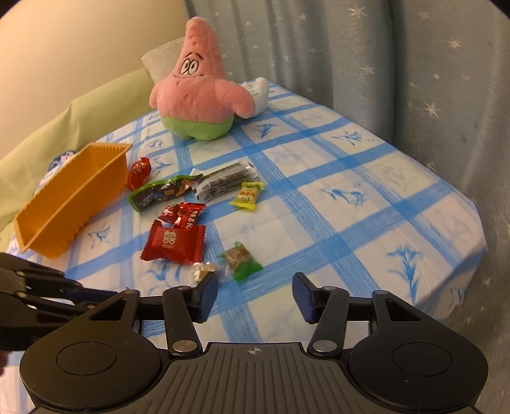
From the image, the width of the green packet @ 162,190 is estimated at 1 in.
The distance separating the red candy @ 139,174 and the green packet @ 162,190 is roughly 3 in.
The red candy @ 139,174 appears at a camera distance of 14 in.
